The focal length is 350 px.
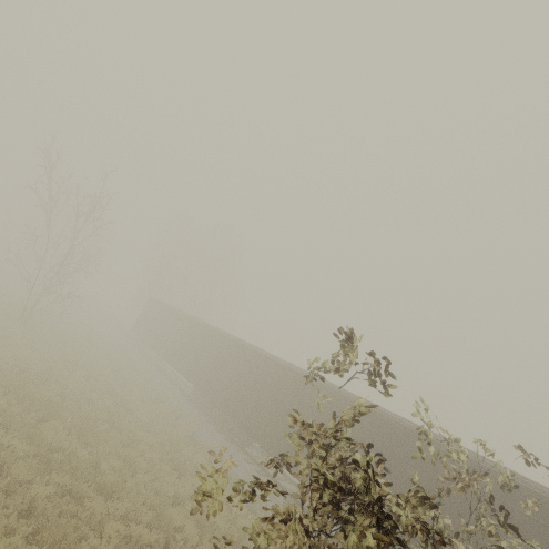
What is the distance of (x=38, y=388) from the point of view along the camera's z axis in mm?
13068

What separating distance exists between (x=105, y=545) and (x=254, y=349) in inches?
488

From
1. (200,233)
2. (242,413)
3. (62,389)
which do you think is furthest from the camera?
(200,233)

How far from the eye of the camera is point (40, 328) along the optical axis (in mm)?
22403

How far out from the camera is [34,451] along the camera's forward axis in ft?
30.4

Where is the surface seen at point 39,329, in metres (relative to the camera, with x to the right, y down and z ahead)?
(-15.00, 3.60, 22.00)

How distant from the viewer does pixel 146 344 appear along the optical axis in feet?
97.2

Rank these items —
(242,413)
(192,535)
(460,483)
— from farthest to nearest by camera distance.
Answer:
(242,413), (192,535), (460,483)

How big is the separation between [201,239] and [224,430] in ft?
107

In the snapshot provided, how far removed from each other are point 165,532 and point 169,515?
51 cm

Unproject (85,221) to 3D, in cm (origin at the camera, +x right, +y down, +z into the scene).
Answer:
(-1197, -330, 2207)

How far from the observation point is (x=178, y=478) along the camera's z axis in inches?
508

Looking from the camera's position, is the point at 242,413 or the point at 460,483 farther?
the point at 242,413

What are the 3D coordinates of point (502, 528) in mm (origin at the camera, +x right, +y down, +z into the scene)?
(2807, 3146, 4449)

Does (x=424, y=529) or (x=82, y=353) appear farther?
(x=82, y=353)

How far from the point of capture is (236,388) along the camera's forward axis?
18.9m

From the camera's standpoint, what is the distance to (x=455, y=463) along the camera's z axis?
10528 millimetres

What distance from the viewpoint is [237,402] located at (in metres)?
18.3

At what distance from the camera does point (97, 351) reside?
23.4 m

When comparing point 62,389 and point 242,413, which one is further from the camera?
point 242,413

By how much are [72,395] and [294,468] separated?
31.4ft
